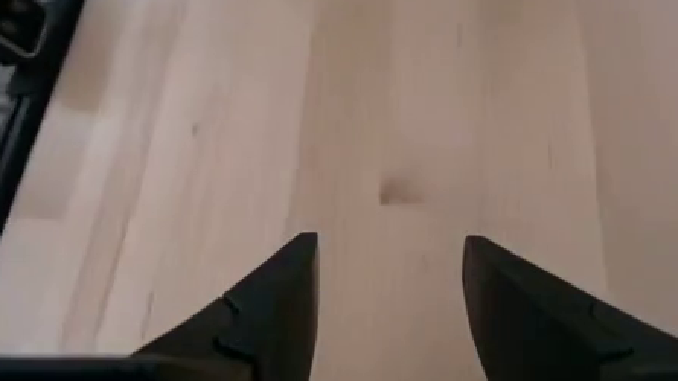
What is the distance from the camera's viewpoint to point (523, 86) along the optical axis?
23.6cm

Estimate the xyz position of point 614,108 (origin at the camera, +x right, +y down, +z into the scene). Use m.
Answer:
(0.125, -0.037, 0.219)

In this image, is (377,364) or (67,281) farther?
(67,281)

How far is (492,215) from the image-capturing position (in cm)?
21.8

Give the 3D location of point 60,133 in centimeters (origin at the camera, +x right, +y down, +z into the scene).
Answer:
(-17.7, -3.6, 31.5)

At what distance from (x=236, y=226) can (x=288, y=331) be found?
183 mm

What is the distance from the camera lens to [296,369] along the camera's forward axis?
85 millimetres

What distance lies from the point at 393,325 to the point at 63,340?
0.17m

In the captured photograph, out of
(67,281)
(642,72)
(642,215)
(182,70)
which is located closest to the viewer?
(642,215)

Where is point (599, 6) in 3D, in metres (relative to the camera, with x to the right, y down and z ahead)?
(0.130, -0.091, 0.239)

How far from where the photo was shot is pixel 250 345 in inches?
2.44

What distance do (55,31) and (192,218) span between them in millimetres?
187

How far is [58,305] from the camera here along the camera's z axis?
0.27m

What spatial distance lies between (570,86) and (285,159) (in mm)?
144

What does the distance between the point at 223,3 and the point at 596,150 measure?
0.24m

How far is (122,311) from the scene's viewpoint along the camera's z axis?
0.26 metres

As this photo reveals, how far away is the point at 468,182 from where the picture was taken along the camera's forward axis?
227 mm

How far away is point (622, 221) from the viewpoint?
202 millimetres

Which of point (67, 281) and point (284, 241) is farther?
point (67, 281)

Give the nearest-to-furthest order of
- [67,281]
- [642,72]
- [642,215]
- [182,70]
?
1. [642,215]
2. [642,72]
3. [67,281]
4. [182,70]

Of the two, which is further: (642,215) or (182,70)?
(182,70)

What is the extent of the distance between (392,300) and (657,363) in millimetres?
163

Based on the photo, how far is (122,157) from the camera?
0.29 m
